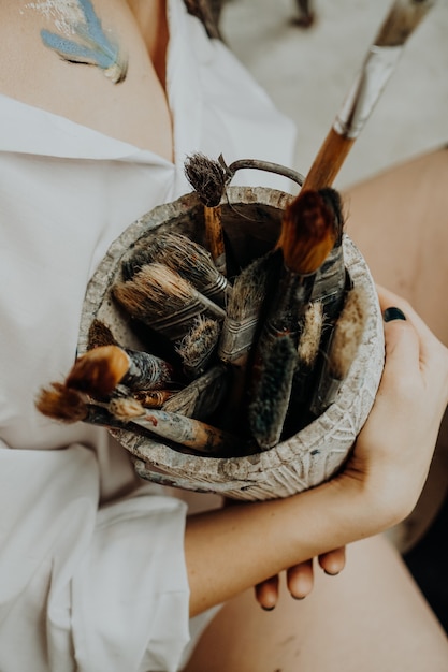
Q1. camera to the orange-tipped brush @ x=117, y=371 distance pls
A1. About 449 millimeters

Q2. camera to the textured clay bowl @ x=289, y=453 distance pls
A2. About 500 millimeters

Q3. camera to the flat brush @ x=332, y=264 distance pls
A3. About 490 millimeters

